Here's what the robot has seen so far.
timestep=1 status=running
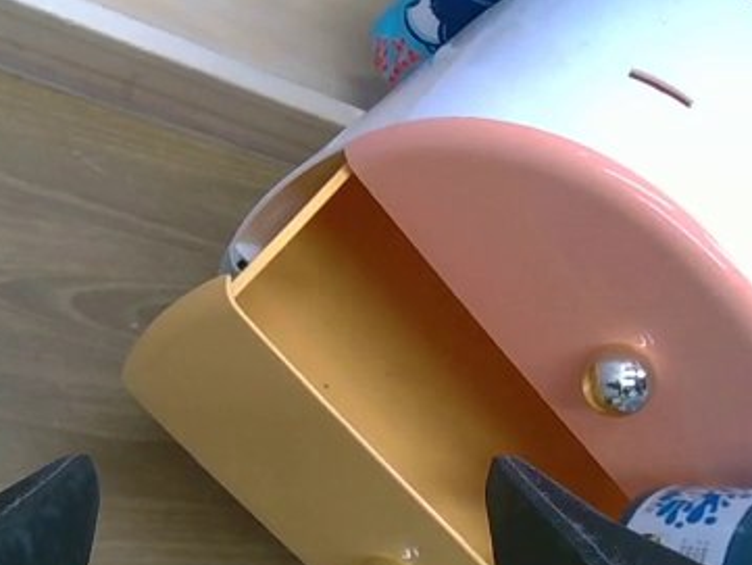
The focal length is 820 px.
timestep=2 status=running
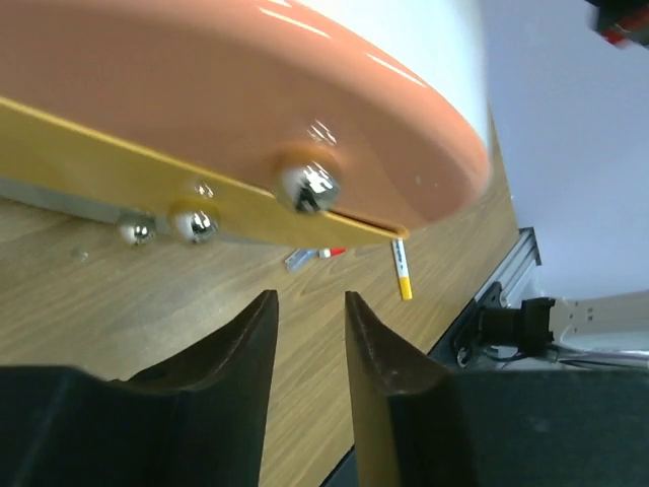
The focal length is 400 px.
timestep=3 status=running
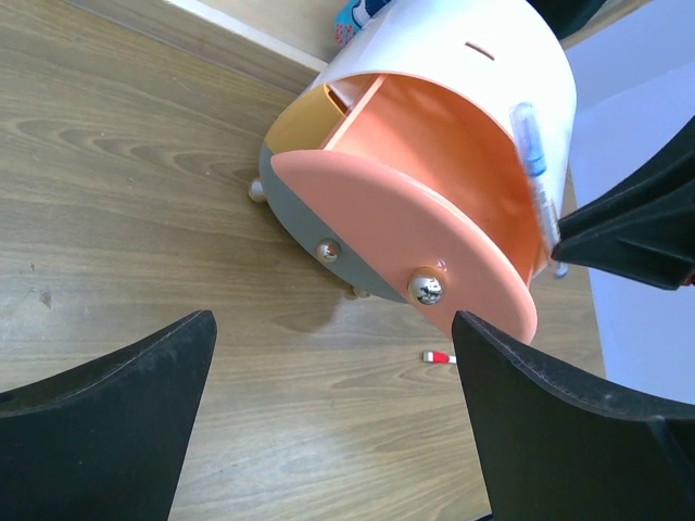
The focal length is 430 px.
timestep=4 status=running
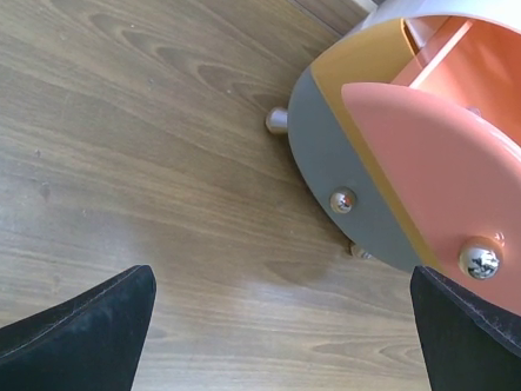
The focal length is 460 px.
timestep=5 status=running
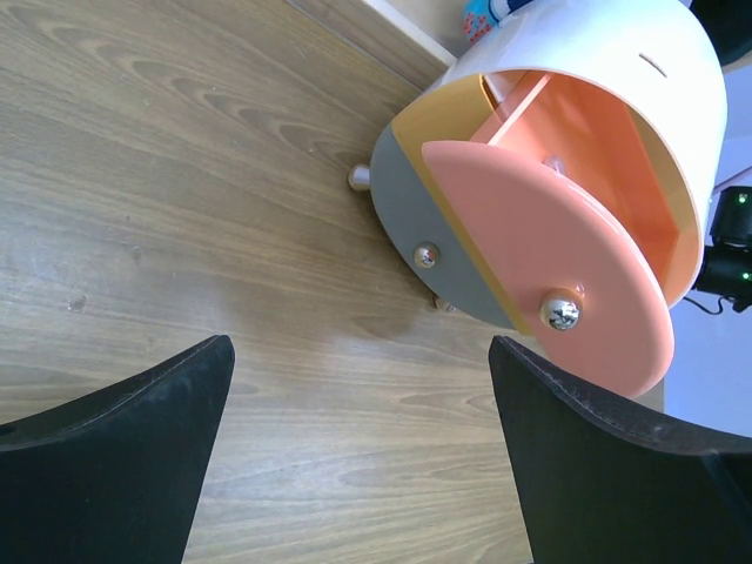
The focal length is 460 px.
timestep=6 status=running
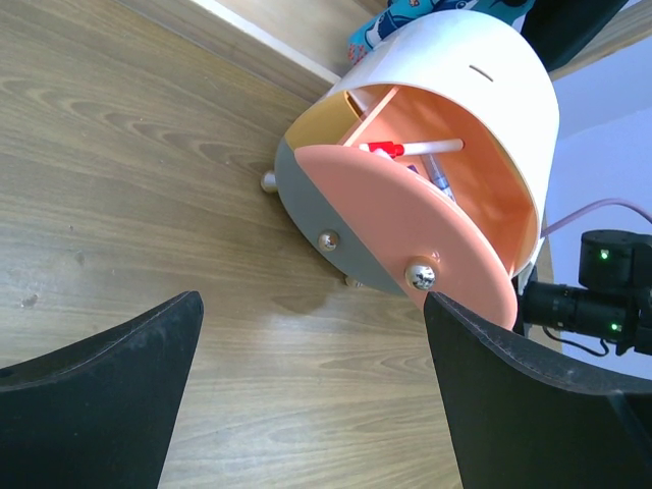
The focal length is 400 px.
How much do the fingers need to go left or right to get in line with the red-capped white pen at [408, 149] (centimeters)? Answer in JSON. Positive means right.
{"right_cm": 6.7}
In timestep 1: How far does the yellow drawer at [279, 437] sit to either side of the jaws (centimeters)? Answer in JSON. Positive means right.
{"right_cm": -0.7}
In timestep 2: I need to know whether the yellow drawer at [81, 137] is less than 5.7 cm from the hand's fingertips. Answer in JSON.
{"estimate": false}
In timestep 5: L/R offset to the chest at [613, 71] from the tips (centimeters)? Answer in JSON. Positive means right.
{"right_cm": 13.8}
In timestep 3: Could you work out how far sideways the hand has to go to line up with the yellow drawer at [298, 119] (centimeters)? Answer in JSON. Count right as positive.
{"right_cm": -3.0}
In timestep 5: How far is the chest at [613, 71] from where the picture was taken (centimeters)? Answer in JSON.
{"estimate_cm": 25.7}
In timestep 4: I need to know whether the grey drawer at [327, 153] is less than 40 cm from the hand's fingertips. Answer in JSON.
{"estimate": true}
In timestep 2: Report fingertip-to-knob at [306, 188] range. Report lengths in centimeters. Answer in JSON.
{"estimate_cm": 4.6}
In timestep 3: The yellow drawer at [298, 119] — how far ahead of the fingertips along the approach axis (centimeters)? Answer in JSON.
{"estimate_cm": 18.9}
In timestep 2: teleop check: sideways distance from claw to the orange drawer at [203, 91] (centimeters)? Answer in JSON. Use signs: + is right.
{"right_cm": -2.2}
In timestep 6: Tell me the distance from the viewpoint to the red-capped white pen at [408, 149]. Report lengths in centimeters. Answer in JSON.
{"estimate_cm": 30.3}
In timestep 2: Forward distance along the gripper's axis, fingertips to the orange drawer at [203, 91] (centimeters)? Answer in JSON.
{"estimate_cm": 0.5}
